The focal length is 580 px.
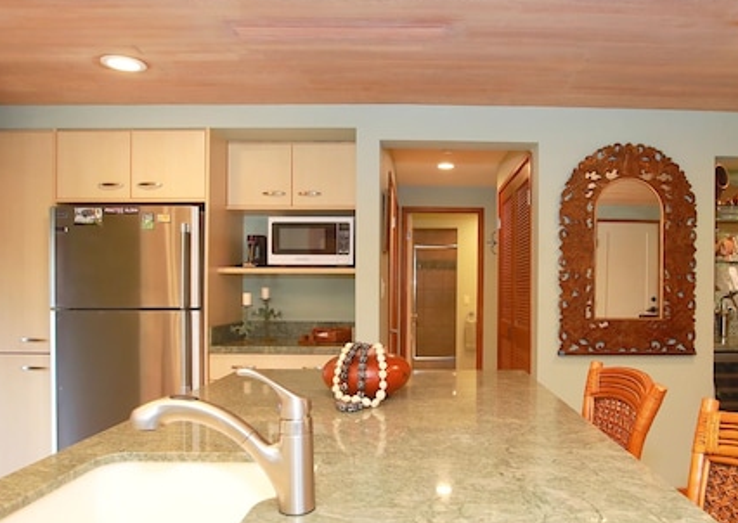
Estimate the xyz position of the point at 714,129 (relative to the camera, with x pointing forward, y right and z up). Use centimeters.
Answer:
(329, 192, 73)

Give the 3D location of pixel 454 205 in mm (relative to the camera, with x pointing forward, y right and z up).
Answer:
(5984, 876, 560)

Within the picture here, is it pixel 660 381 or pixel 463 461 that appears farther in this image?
pixel 660 381

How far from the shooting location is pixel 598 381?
1792mm

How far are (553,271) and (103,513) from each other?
9.02ft

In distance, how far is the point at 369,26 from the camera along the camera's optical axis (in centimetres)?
231

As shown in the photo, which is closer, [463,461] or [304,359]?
[463,461]

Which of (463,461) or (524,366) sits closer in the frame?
(463,461)

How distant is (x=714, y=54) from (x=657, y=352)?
155 centimetres

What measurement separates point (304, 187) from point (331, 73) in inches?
34.3

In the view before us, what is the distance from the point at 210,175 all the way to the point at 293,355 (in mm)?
1109

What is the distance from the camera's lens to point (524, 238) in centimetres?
384

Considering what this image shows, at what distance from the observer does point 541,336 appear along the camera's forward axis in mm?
3246

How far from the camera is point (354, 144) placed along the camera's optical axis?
11.6ft

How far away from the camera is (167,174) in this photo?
329 cm

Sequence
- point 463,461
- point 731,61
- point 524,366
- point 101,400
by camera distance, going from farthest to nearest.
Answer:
point 524,366
point 101,400
point 731,61
point 463,461

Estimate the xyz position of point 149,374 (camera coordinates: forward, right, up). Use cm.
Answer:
(308, -118, -62)

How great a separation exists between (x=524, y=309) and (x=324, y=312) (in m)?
1.33

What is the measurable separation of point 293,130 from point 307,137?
0.17 meters

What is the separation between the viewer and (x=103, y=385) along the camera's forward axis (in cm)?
308

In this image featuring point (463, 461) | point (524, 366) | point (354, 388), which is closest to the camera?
point (463, 461)

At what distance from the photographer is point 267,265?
3497 mm

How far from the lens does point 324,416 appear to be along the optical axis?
1.43 m
